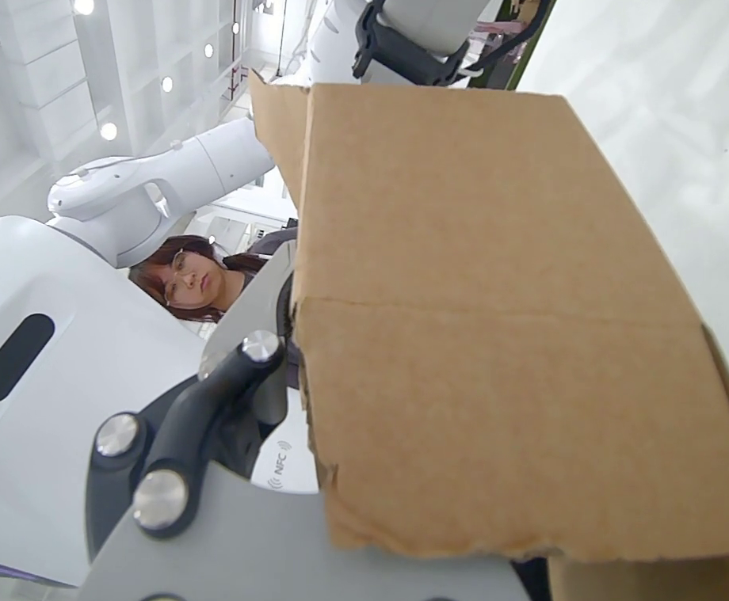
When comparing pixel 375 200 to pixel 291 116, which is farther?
pixel 291 116

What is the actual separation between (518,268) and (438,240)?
17 mm

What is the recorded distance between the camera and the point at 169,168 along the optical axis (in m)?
0.418

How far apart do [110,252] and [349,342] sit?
467mm

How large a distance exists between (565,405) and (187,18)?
6.477 m

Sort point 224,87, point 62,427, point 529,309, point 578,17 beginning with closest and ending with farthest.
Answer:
point 529,309 < point 62,427 < point 578,17 < point 224,87

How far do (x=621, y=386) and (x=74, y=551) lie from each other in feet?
1.180

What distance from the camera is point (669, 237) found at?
0.915 feet

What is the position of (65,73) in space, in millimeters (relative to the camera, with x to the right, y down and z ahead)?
(-3134, -2342, 3211)

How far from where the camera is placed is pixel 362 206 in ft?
0.272

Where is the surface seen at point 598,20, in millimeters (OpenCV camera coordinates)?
(244, -284, 359)

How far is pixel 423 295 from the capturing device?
0.073 metres

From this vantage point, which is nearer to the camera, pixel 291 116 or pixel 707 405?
pixel 707 405

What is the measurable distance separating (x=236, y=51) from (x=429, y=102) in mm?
7336

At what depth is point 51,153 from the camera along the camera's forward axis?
3.422 meters

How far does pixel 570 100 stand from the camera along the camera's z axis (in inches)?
15.82

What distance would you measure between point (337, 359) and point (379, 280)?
1.7 cm

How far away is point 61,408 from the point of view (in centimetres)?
26.3

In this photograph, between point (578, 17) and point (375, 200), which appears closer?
point (375, 200)

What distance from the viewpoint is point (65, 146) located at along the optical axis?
3.555 metres

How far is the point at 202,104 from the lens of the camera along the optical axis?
213.38 inches

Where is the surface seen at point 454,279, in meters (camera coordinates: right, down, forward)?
(0.017, -0.004, 0.076)

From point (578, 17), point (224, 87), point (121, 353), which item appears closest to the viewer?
point (121, 353)
